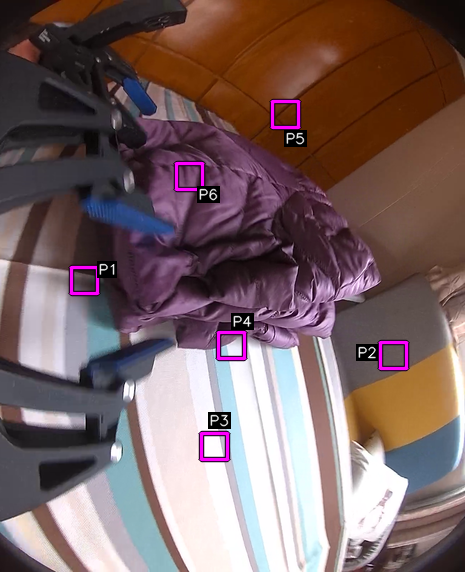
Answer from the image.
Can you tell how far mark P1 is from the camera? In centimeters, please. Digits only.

13.5

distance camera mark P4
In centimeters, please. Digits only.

19.5

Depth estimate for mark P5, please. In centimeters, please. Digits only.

88.6

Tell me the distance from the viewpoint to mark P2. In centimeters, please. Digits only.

68.0

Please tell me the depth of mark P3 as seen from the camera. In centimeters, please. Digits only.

13.8

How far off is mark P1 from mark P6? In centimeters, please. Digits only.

10.3

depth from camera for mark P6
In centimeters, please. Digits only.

13.1

